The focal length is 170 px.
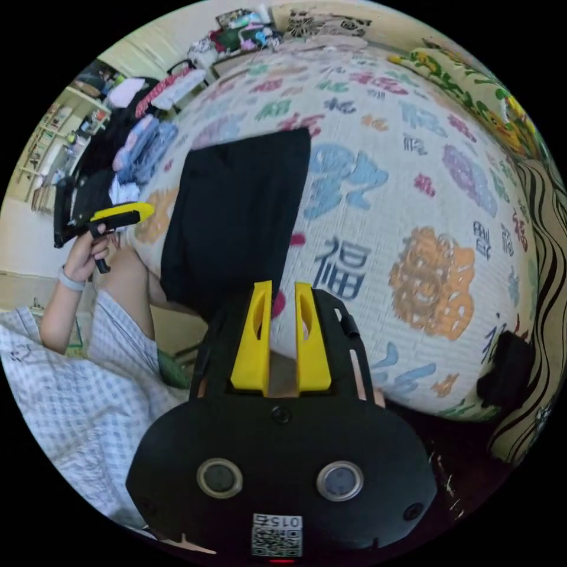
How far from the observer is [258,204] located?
0.234 m

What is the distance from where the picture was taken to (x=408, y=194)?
196mm

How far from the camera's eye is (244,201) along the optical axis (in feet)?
0.785

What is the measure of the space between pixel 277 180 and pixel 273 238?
0.097m

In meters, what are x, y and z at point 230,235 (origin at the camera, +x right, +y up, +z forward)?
(-0.084, 0.081, 0.241)

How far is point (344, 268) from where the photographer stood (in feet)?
0.723

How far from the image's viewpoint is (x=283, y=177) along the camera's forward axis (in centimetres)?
22.7

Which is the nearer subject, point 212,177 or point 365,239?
point 365,239

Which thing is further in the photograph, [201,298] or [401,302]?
[201,298]

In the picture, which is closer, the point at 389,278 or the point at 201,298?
the point at 389,278

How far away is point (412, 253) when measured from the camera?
195mm

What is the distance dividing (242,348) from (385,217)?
0.837 feet

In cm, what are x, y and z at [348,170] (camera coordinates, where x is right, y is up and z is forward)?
(10.6, 19.5, 22.2)

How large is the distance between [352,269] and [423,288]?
0.372 feet

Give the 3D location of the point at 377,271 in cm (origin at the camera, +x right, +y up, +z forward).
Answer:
(12.9, 2.3, 20.8)

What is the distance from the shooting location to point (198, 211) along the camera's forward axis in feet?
0.841

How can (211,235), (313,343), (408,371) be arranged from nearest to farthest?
(313,343) < (408,371) < (211,235)

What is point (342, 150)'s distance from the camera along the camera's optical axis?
22.4 cm

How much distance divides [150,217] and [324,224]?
454 millimetres

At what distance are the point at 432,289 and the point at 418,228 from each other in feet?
0.306

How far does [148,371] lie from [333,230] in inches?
17.62

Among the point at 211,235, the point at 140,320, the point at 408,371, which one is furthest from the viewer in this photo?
the point at 140,320

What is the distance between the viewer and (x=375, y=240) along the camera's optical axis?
21.0cm
